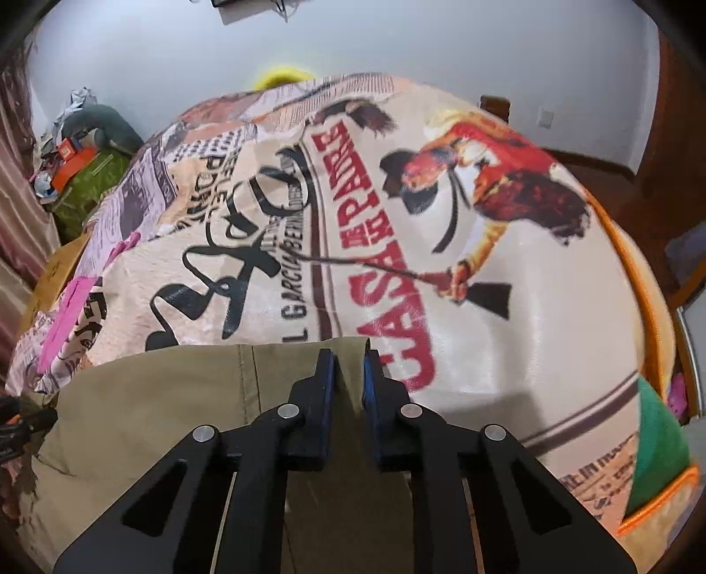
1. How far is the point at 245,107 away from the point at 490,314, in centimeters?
46.7 centimeters
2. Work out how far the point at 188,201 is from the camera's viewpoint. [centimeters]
29.1 centimeters
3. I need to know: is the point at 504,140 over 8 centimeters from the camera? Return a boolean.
true
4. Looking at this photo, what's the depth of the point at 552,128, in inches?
36.1 inches
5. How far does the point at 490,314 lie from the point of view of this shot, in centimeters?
12.5 centimeters
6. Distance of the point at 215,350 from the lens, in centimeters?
12.2 centimeters
